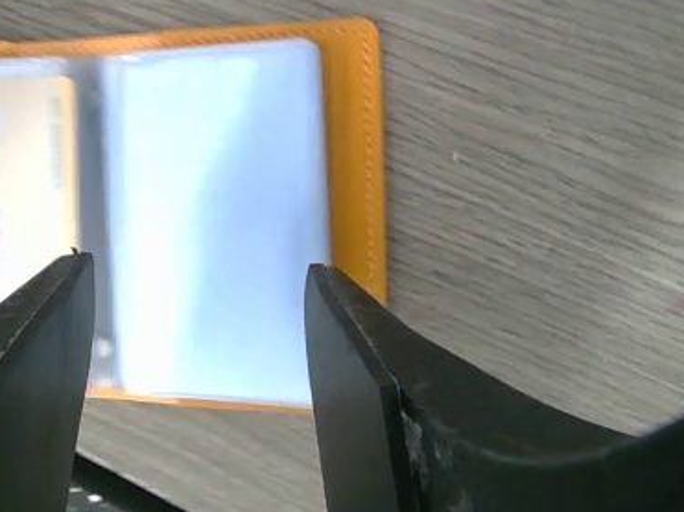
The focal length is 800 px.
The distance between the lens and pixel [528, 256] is 21.0 centimetres.
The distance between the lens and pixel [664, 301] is 20.8 centimetres.
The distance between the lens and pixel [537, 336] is 21.4 centimetres.
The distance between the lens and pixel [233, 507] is 23.4 centimetres.
